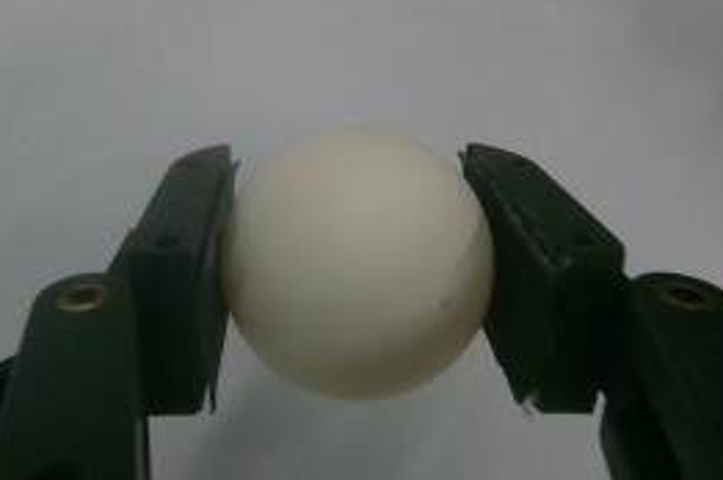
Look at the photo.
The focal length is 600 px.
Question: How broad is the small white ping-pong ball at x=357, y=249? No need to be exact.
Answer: 3 centimetres

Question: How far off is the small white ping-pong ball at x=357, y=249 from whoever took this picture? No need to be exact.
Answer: 7 centimetres

